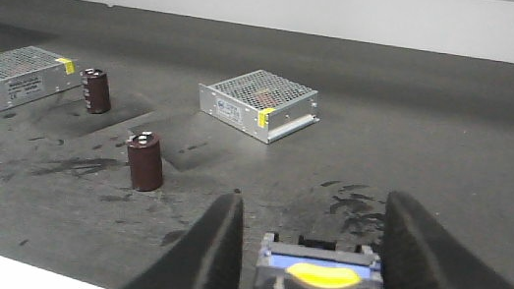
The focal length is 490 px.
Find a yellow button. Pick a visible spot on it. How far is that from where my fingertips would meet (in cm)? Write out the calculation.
Where the fingertips would meet: at (310, 230), depth ≈ 12.0 cm
Yellow button: at (319, 276), depth ≈ 10.5 cm
Ahead = object depth - fingertip depth = 10.5 - 12.0 = -1.5 cm
Right of the fingertips ≈ 0.2 cm
Down from the fingertips ≈ 0.6 cm
Straight-line distance = √(ahead² + right² + down²) = √((-1.5)² + 0.2² + 0.6²) = 1.6 cm
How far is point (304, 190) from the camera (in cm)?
49.5
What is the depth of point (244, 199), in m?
0.48
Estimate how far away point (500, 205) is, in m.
0.49
